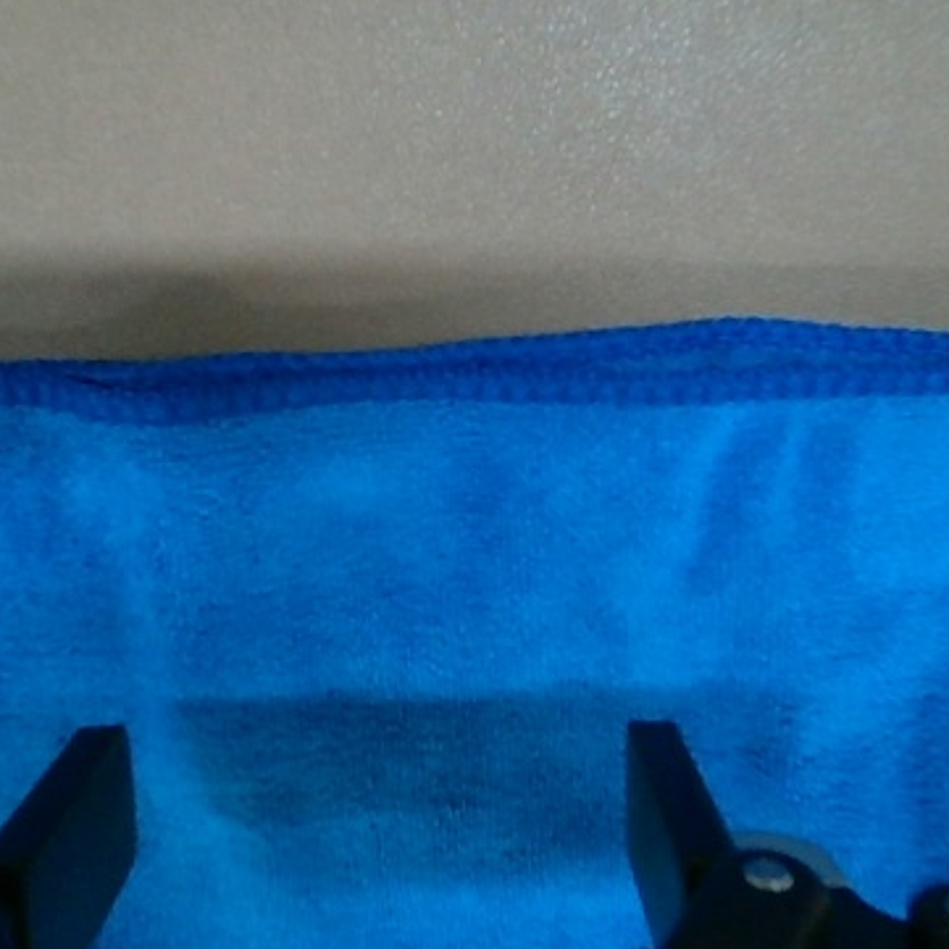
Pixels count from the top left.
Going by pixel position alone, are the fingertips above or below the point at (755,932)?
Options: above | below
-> above
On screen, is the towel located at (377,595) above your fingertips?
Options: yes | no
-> yes
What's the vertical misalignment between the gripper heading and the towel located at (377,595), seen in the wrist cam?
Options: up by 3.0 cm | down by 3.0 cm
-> up by 3.0 cm
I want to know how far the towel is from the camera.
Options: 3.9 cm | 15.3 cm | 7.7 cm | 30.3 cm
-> 15.3 cm
